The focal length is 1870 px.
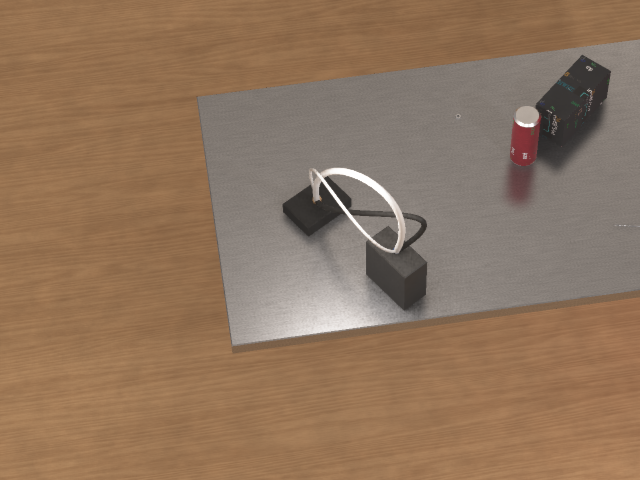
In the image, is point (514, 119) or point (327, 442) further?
point (327, 442)

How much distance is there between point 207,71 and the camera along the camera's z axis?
475.4 centimetres

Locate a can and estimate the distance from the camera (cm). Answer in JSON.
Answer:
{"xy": [525, 135], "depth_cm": 363.9}

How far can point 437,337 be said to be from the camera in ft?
14.074

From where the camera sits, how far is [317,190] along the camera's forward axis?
3567mm

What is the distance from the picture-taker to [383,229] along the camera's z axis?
3509 millimetres

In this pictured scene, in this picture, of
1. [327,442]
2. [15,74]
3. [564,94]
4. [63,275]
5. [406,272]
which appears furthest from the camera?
[15,74]

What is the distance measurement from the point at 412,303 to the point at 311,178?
1.000ft

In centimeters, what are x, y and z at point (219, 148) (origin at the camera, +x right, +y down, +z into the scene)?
(-20.2, -18.4, 377.0)

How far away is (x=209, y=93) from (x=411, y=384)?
3.211ft

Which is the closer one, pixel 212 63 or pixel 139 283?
pixel 139 283

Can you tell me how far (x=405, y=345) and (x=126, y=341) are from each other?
0.640 metres

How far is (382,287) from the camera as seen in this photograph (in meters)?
3.558

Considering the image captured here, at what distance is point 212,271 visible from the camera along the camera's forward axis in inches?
173.54

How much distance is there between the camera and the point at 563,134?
3716mm

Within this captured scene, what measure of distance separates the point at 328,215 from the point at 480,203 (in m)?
0.302

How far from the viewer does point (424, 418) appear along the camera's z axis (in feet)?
13.684

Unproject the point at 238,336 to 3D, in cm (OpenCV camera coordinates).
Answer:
(-15.3, 18.1, 351.7)
